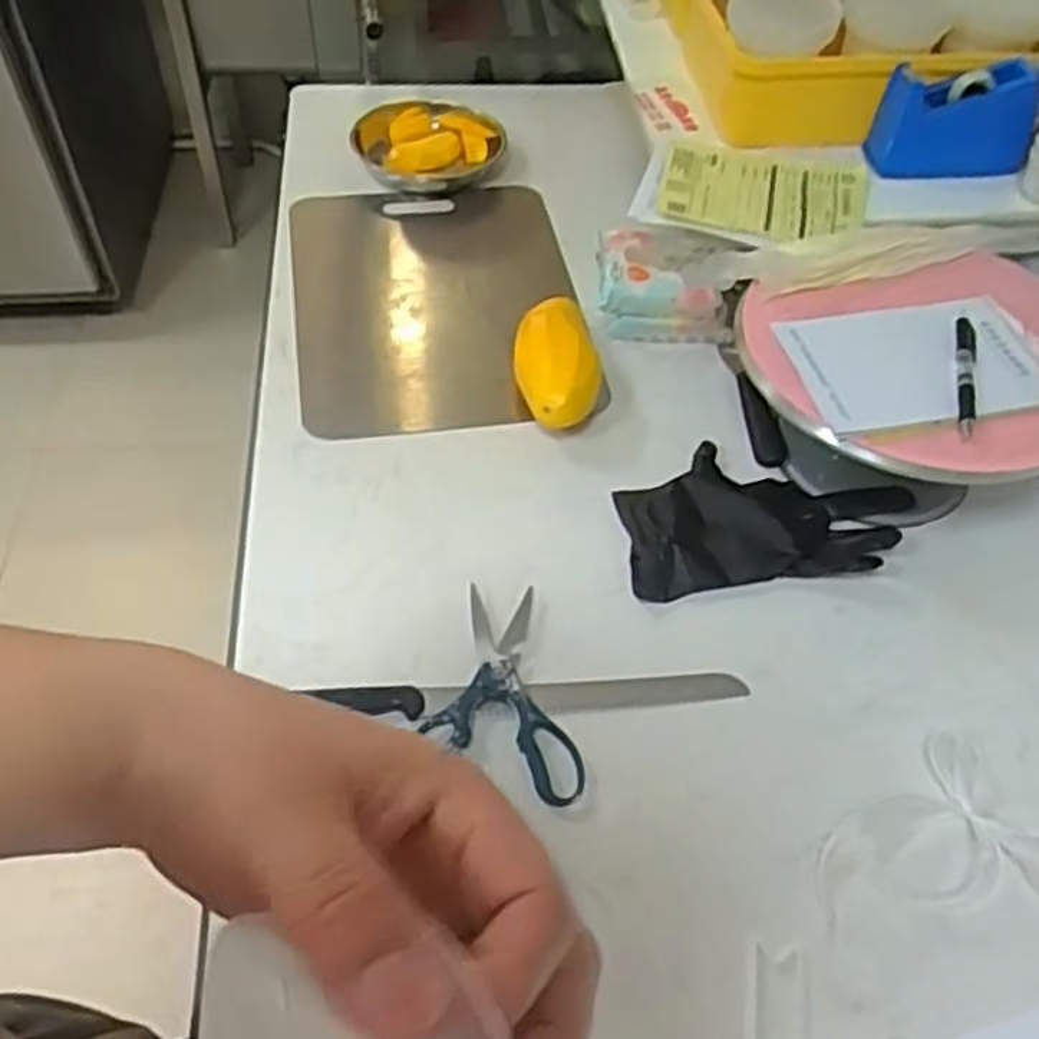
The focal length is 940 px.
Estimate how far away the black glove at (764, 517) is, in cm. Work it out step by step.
Opposite edges: (625, 530), (905, 488)
Physical span parallel to the image plane ≈ 24.1 cm
Span in the image = √((905 − 625)² + (530 − 488)²) = 283 px
Depth = focal length × physical span ÷ span in the image = 940 × 24.1 ÷ 283 = 80.0 cm
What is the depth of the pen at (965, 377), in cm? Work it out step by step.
Opposite edges: (965, 317), (965, 437)
Physical span parallel to the image plane ≈ 9.1 cm
Span in the image = 437 − 317 = 120 px
Depth = focal length × physical span ÷ span in the image = 940 × 9.1 ÷ 120 = 71.3 cm
